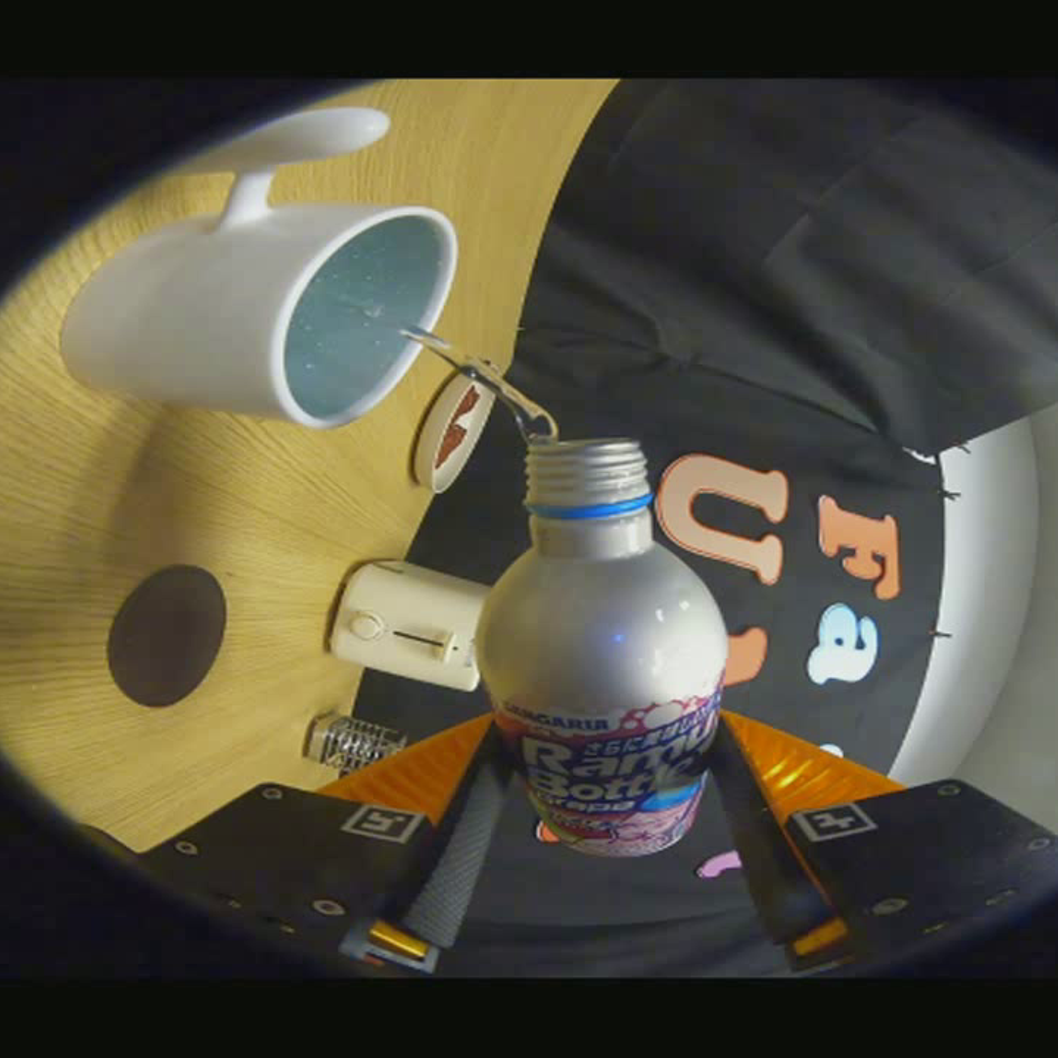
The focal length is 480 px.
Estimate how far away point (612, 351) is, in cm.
79.0
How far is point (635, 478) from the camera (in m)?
0.103
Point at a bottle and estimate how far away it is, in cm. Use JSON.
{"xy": [601, 637], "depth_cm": 9.8}
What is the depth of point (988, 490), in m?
1.140
